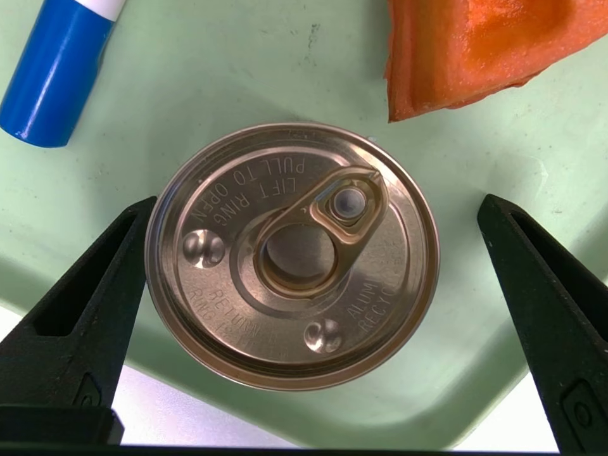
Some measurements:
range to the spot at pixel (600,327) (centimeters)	8.0
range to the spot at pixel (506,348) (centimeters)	14.2
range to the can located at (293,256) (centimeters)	9.1
